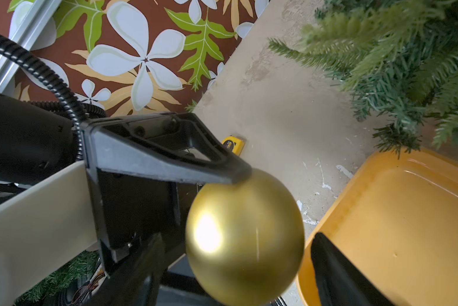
**Question:** Would a gripper nudging the yellow tray near (420, 221) straight to the image's vertical midline push it right or left?
**Answer:** left

**Question:** If the photo were rotated 180 degrees, which side would the yellow tray near (420, 221) end up on, right or left?
**Answer:** left

